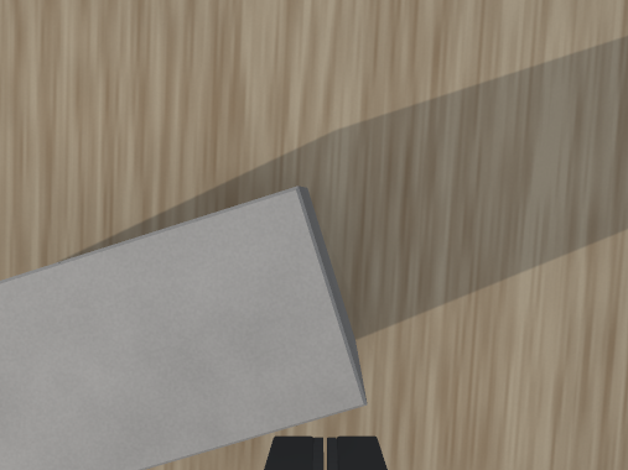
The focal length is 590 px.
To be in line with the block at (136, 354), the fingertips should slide four centimetres left.
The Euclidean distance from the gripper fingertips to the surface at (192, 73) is twelve centimetres.
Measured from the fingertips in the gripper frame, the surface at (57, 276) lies six centimetres left, four centimetres up and one centimetre forward.
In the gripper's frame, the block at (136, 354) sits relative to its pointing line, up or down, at two centimetres up.
